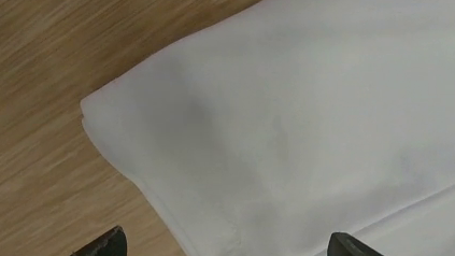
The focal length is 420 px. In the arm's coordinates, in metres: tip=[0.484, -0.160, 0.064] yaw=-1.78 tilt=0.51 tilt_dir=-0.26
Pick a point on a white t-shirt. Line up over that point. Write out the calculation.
White t-shirt: at (379, 88)
Going straight down, the gripper lands at: (228, 190)
Offset right in the picture ~ 0.063 m
Offset up in the picture ~ 0.045 m
Picture right, in the arm's axes = (cos(yaw), sin(yaw)) = (cos(-1.78), sin(-1.78)) = (-0.208, -0.978)
Picture up, in the arm's axes = (-sin(yaw), cos(yaw)) = (0.978, -0.208)
Move = offset right * picture right + offset up * picture up = 0.063 * (-0.208, -0.978) + 0.045 * (0.978, -0.208) = (0.031, -0.071) m
Target = tip + move = (0.484, -0.160) + (0.031, -0.071) = (0.515, -0.231) m
Length of the move = sqrt(0.031**2 + (-0.071)**2) = 0.077 m
Lined up already (within 0.02 m)? 0.077 >= 0.02, so no
